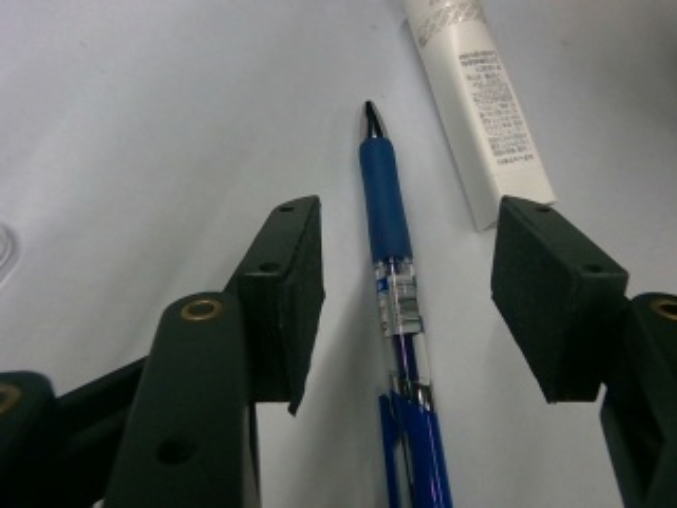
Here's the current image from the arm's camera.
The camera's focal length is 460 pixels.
(1) How far back from the lens is the blue pen at (394, 255), in millimeters?
Solution: Roughly 128 millimetres
(2) Checking: how far is the spot at (455, 66) from my camera right now, in millimeters?
Solution: Roughly 137 millimetres
(3) Measure the straight-line distance from the spot at (580, 303) to the blue pen at (394, 255). Report lengths in millimeters.
Solution: Roughly 64 millimetres
